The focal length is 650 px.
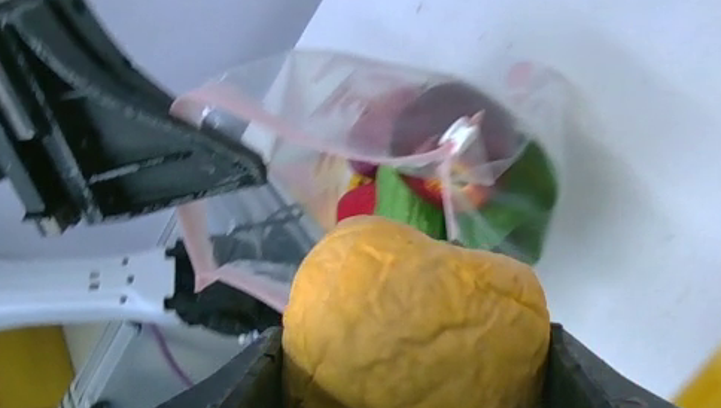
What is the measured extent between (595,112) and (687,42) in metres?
0.079

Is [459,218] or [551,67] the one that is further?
[551,67]

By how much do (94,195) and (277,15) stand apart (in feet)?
1.853

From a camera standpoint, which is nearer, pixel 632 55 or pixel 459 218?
pixel 459 218

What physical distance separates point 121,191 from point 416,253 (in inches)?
9.51

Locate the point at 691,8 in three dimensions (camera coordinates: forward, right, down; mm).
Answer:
(450, 235, -140)

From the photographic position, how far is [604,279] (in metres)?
0.446

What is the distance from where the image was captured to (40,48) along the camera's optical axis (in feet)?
0.944

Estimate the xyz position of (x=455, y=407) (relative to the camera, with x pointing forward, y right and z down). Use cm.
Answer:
(11.4, 1.7, 3.7)

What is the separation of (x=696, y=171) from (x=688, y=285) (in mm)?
77

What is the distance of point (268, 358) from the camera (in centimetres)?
12.0

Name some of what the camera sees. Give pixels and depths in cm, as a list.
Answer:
- round orange-yellow toy fruit [411, 359]: 11.4 cm

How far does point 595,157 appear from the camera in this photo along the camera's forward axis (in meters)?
0.477

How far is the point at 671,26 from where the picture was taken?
0.459m

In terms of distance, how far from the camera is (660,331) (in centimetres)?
40.8

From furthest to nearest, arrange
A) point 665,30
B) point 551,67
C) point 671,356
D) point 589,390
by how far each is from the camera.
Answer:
1. point 551,67
2. point 665,30
3. point 671,356
4. point 589,390

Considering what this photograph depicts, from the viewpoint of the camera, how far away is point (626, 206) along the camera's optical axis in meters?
0.448

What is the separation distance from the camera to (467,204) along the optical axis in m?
0.306
